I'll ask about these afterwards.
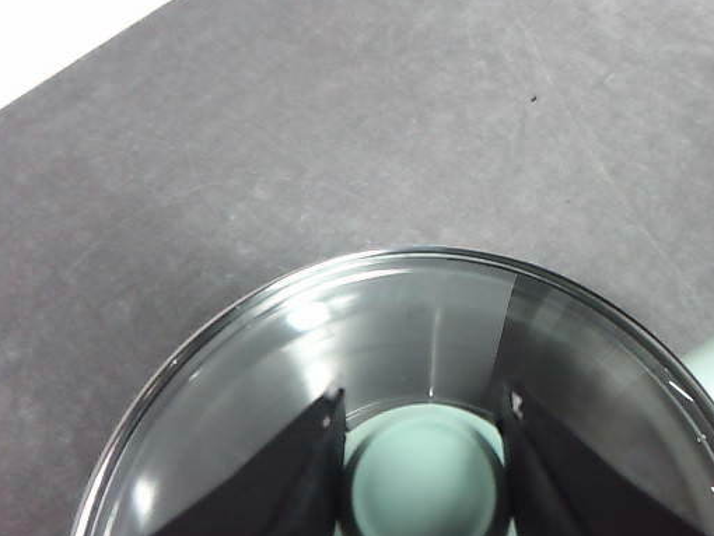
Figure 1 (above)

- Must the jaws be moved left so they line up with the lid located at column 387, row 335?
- yes
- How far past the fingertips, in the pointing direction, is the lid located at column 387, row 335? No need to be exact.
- 7cm ahead.
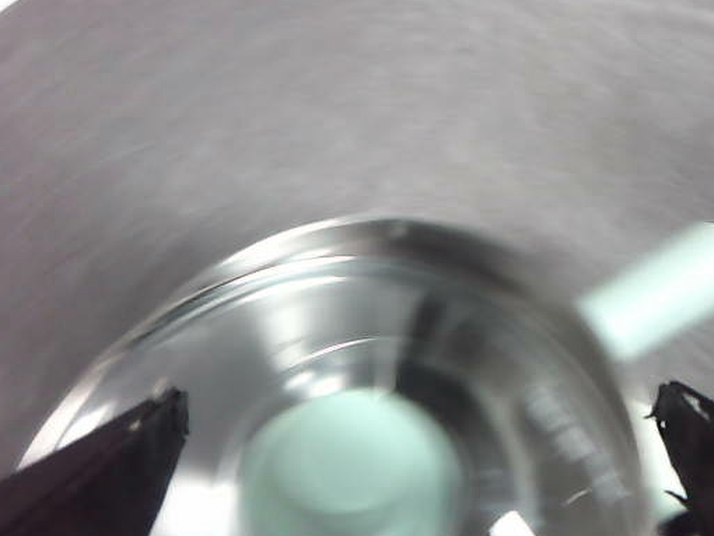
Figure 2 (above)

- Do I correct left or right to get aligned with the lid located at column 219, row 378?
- Left, judging by the image.
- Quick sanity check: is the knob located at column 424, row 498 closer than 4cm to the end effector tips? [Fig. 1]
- yes
